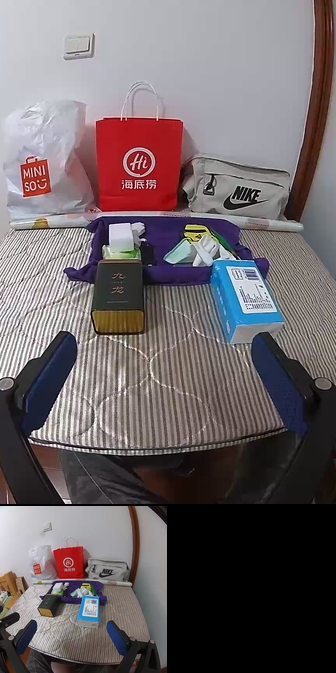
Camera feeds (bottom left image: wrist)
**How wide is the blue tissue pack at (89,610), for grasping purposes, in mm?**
89 mm.

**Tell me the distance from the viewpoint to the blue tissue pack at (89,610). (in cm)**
34.8 cm.

